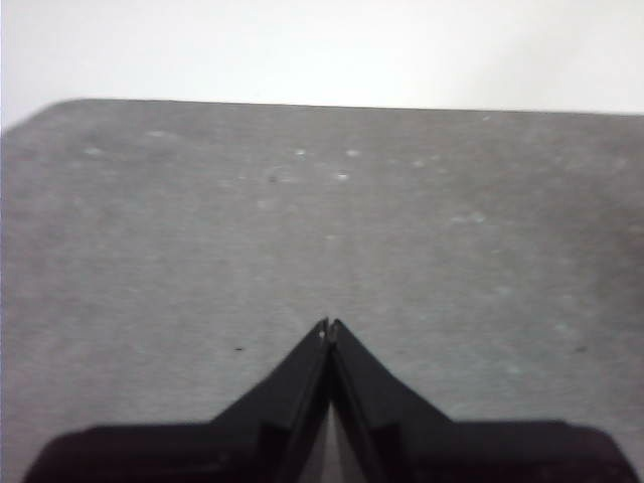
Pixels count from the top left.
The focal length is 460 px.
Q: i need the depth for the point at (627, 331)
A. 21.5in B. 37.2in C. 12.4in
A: C.
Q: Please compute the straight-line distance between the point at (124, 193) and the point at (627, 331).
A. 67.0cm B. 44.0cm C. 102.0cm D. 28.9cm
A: B.
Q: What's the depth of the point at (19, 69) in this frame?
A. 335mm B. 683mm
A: B.
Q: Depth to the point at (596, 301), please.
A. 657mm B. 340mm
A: B.
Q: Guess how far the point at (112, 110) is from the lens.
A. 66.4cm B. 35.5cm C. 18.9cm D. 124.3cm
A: A.
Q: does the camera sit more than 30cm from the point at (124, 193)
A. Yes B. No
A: A.
